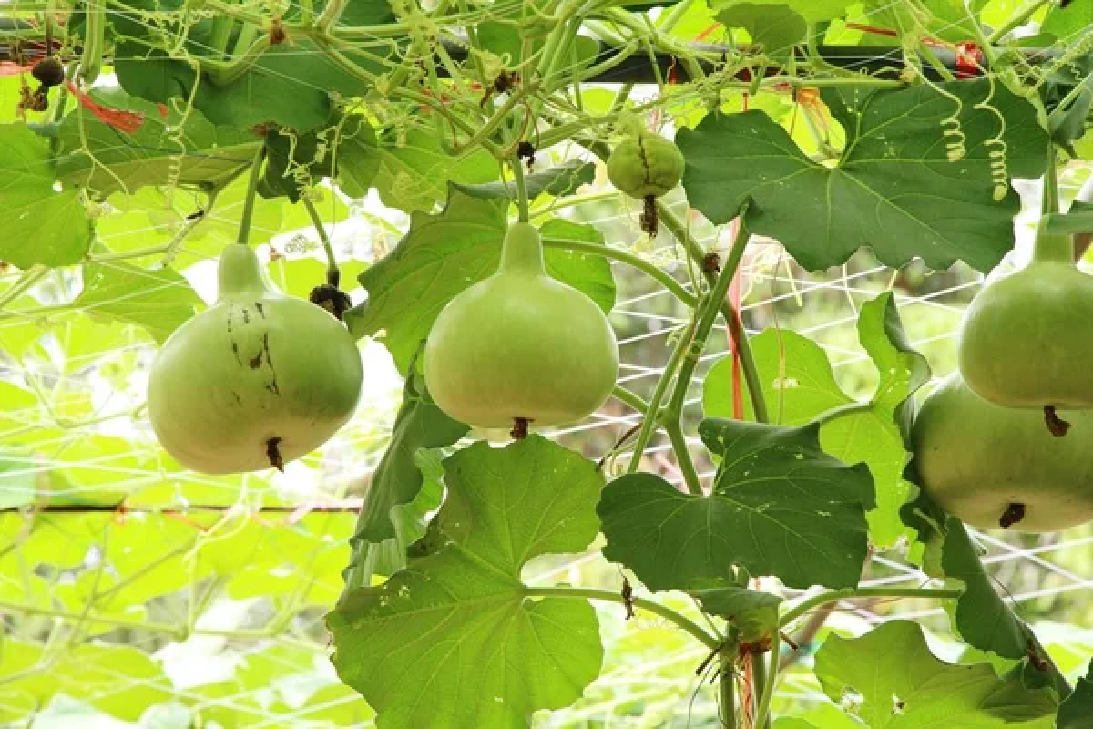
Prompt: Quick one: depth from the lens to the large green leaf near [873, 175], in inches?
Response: Looks like 58.6 inches.

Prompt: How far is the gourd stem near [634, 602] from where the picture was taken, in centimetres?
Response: That's 160.8 centimetres.

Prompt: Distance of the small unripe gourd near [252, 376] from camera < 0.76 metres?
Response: No

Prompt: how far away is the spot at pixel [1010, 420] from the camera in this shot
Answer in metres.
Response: The depth is 1.533 metres.

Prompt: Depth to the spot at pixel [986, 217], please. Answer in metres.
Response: Approximately 1.459 metres.

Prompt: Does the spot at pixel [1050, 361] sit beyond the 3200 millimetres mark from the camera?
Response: No

